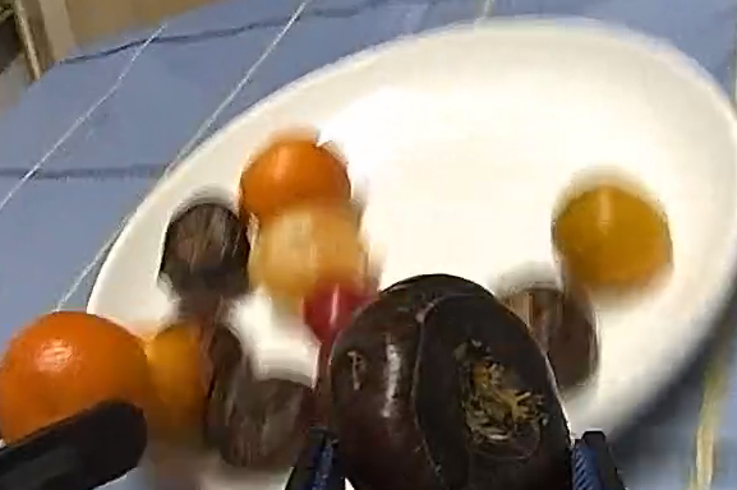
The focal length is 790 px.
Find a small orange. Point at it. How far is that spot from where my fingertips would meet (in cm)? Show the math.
Where the fingertips would meet: pixel (465, 471), depth ≈ 12.9 cm
Small orange: pixel (294, 171), depth ≈ 30.0 cm
Forward = object depth − fingertip depth = 30.0 − 12.9 = 17.1 cm
Right of the fingertips ≈ -6.5 cm
Down from the fingertips ≈ -6.9 cm
Straight-line distance = √(forward² + right² + down²) = √(17.1² + (-6.5)² + (-6.9)²) = 19.6 cm
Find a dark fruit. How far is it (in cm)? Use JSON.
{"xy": [450, 424], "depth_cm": 11.5}
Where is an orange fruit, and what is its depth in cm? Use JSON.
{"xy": [67, 361], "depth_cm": 17.7}
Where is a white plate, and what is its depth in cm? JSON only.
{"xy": [464, 130], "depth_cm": 35.4}
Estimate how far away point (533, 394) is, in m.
0.125
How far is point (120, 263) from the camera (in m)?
0.317
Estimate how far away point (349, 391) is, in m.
0.117
